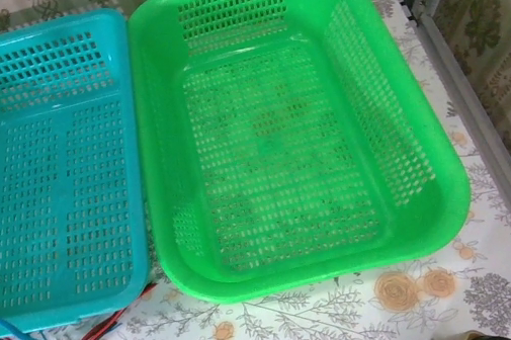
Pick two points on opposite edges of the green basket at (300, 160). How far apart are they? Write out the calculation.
Physical size ≈ 26.3 cm
Edges: (142, 158), (420, 89)
Apparent size = sqrt((420 - 142)^2 + (158 - 89)^2) = 286 px
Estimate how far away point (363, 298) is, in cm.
39.0
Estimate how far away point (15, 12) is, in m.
0.500
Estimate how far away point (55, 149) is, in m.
0.521
